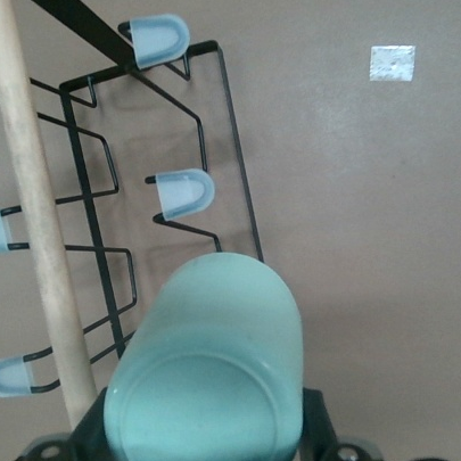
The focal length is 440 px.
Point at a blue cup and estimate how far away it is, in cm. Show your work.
Location: (204, 398)
Edges: (131, 343), (300, 427)
Apparent size = sqrt((300 - 131)^2 + (427 - 343)^2) = 189 px
Actual size ≈ 5.2 cm
Depth = focal length * actual size / apparent size = 440 * 5.2 / 189 = 12.1 cm
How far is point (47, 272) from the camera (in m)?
0.172
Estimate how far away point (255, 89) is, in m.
0.329
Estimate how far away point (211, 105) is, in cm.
33.5
